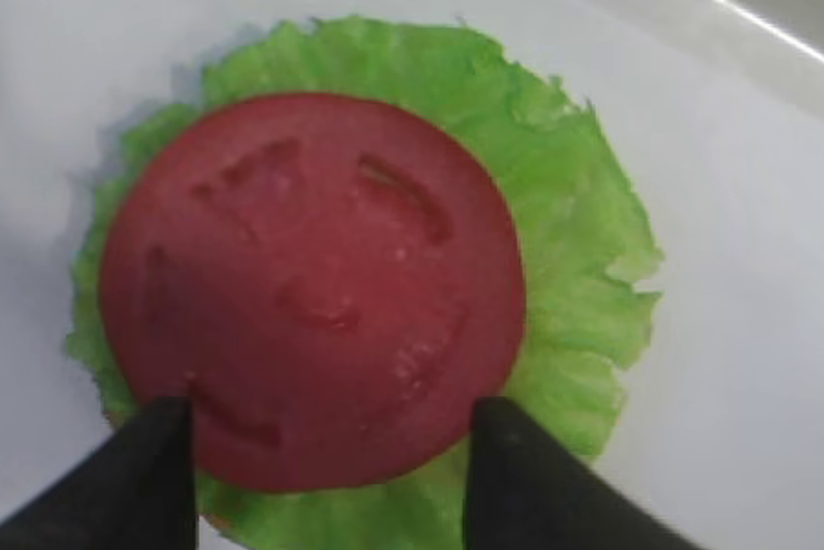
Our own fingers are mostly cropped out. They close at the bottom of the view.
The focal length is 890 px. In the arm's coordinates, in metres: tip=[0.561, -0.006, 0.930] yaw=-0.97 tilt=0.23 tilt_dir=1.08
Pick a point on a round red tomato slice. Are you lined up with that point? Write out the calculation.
Round red tomato slice: pixel (315, 273)
Where the gripper would land: (360, 402)
Gap right in the picture ≈ -0.009 m
Gap up in the picture ≈ 0.026 m
Picture right, in the arm's axes = (cos(yaw), sin(yaw)) = (cos(-0.97), sin(-0.97)) = (0.565, -0.825)
Picture up, in the arm's axes = (-sin(yaw), cos(yaw)) = (0.825, 0.565)
Move = gap right * picture right + gap up * picture up = -0.009 * (0.565, -0.825) + 0.026 * (0.825, 0.565) = (0.016, 0.022) m
New position = tip + move = (0.561, -0.006) + (0.016, 0.022) = (0.577, 0.016) m
Length of the move = sqrt(0.016^2 + 0.022^2) = 0.027 m
Lined up (within 0.02 m)? 0.027 >= 0.02, so no
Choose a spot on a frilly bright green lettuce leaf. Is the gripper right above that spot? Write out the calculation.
Frilly bright green lettuce leaf: pixel (587, 240)
Where the gripper would land: (360, 402)
Gap right in the picture ≈ 0.045 m
Gap up in the picture ≈ 0.030 m
Picture right, in the arm's axes = (cos(yaw), sin(yaw)) = (cos(-0.97), sin(-0.97)) = (0.565, -0.825)
Picture up, in the arm's axes = (-sin(yaw), cos(yaw)) = (0.825, 0.565)
Move = gap right * picture right + gap up * picture up = 0.045 * (0.565, -0.825) + 0.030 * (0.825, 0.565) = (0.050, -0.020) m
New position = tip + move = (0.561, -0.006) + (0.050, -0.020) = (0.611, -0.026) m
Length of the move = sqrt(0.050^2 + (-0.020)^2) = 0.054 m
Lined up (within 0.02 m)? 0.054 >= 0.02, so no
